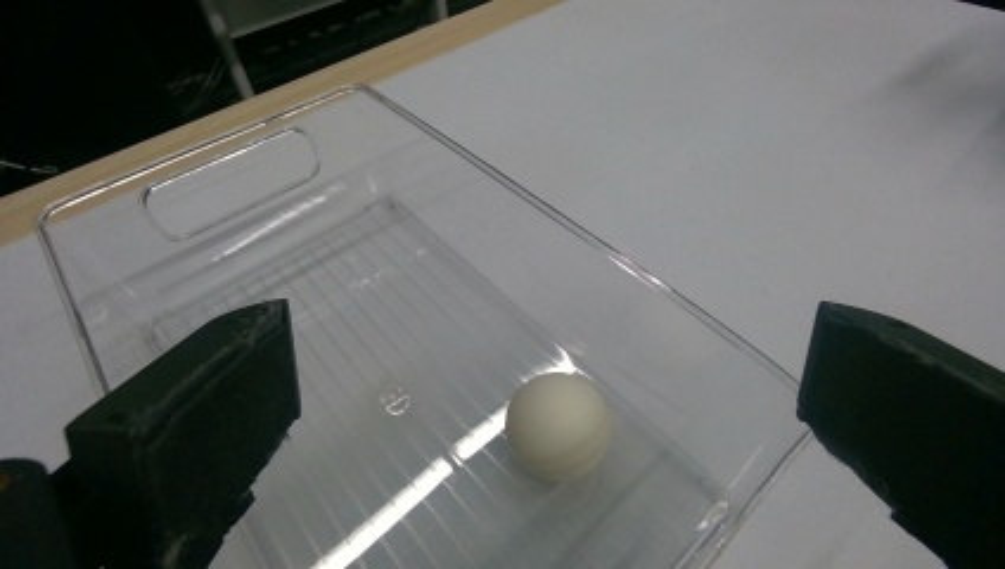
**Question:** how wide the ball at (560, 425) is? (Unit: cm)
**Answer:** 4.3

